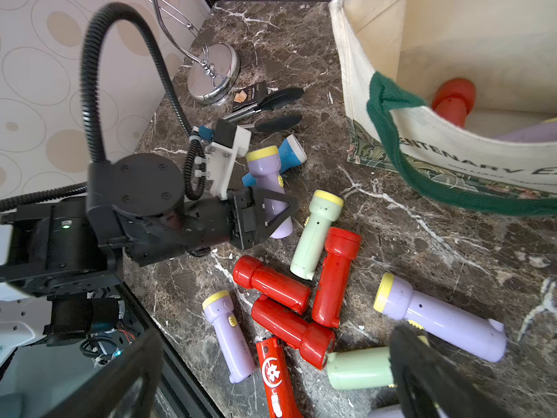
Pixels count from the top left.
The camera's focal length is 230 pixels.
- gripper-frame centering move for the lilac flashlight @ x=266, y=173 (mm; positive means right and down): (-15, 27)
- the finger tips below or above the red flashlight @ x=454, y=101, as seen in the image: below
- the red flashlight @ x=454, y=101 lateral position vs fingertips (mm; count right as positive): 218
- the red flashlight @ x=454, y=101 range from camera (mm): 287
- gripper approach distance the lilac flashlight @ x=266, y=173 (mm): 274
